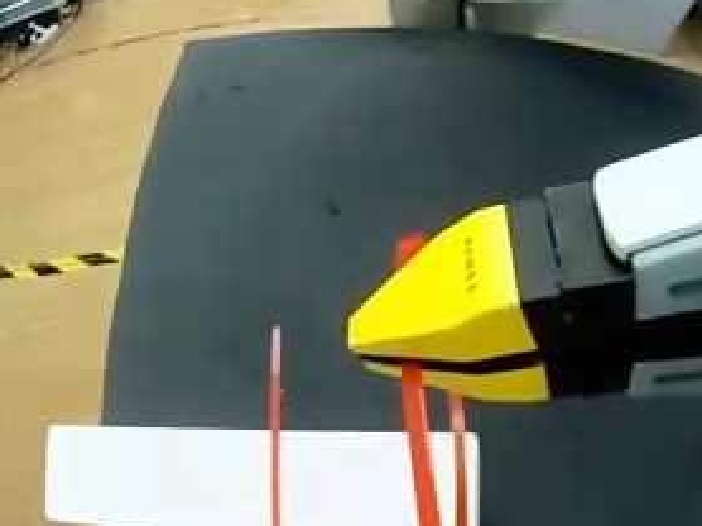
Measured from the camera, the closer of pixel <77, 299> and the white box near <256, 486> is the white box near <256, 486>.
Pixel <3, 276> is at a depth of 1392 mm.
From the lens, pixel <36, 373> is about 1255 mm away.
The distance from the camera to pixel <468, 375> is 122 mm.
Looking through the camera, pixel <304, 443> is about 291 mm away.
Of pixel <327, 289> and pixel <632, 127>, the one in front from the camera's view is pixel <327, 289>.
Pixel <3, 276> and the white box near <256, 486> sit about 1505 mm from each other.
